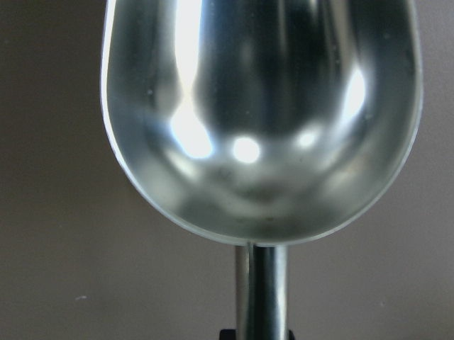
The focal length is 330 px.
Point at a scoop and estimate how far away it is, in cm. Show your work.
Location: (262, 118)
Edge pixels: (123, 169), (399, 169)
Span in the image = 399 − 123 = 276 px
Physical span ≈ 11.7 cm
Depth = focal length × physical span ÷ span in the image = 330 × 11.7 ÷ 276 = 14.0 cm
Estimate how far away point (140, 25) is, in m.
0.125
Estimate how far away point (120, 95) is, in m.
0.125
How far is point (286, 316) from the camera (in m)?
0.113
